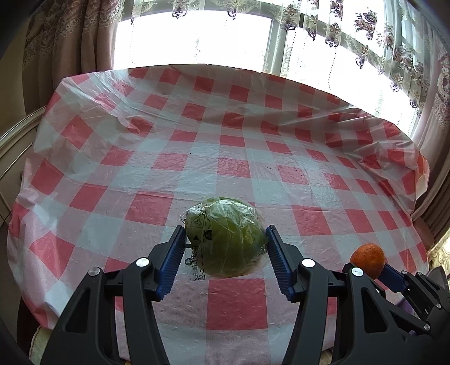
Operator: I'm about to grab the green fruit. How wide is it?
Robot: A grasp on the green fruit requires a jaw opening of about 4.3 cm.
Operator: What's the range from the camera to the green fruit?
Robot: From where the picture was taken, the green fruit is about 9.7 cm away.
